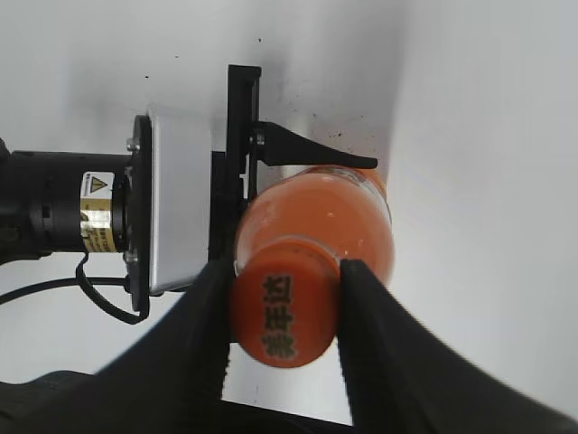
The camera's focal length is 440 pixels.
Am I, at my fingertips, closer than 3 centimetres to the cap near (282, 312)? Yep.
